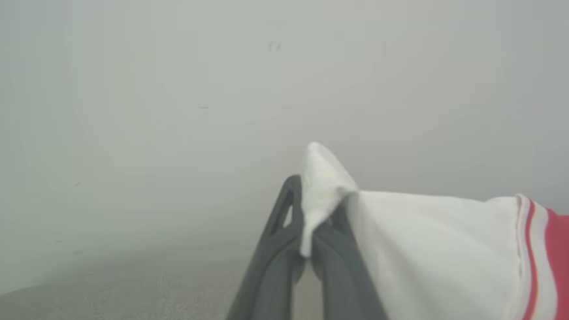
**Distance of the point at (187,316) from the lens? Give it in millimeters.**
Somewhere near 345 millimetres.

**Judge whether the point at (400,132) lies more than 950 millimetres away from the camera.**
no

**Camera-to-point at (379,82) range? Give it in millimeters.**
It's roughly 511 millimetres from the lens.

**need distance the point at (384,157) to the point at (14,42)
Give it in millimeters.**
Somewhere around 586 millimetres.

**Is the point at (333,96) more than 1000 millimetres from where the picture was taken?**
no

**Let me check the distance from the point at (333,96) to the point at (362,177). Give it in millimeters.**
Around 166 millimetres.

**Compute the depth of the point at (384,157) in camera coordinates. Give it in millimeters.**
It's 571 millimetres away.

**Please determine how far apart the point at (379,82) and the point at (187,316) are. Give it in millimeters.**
Just about 422 millimetres.

